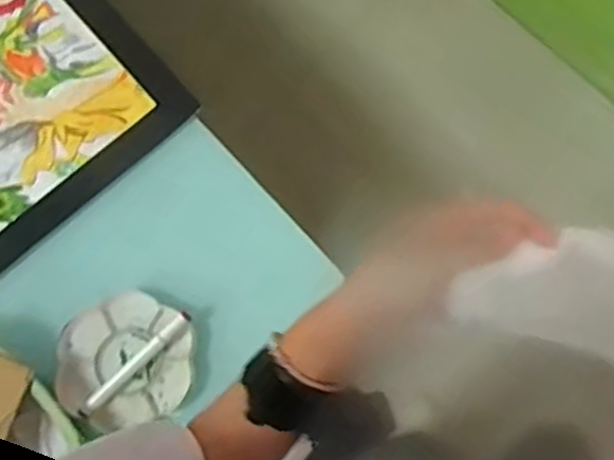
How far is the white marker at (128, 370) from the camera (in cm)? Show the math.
Edge pixels: (81, 415), (188, 315)
Physical span parallel to the image plane ~ 17.1 cm
Span in pixels = sqrt((188 - 81)**2 + (415 - 315)**2) = 146 px
Focal length ~ 690 px
Distance = focal length * physical span / span in pixels = 690 * 17.1 / 146 = 80.8 cm
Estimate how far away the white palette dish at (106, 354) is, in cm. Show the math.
Edge pixels: (126, 291), (125, 428)
Physical span parallel to the image plane ~ 16.1 cm
Span in pixels = sqrt((126 - 125)**2 + (428 - 291)**2) = 137 px
Distance = focal length * physical span / span in pixels = 690 * 16.1 / 137 = 81.1 cm
